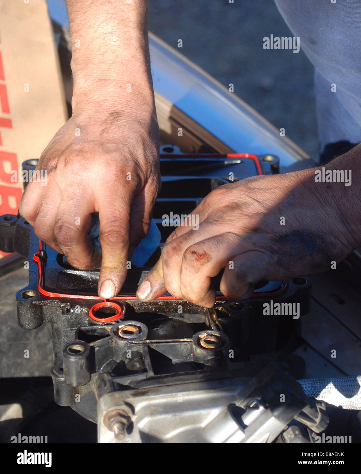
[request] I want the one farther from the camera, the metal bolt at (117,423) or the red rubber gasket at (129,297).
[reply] red rubber gasket
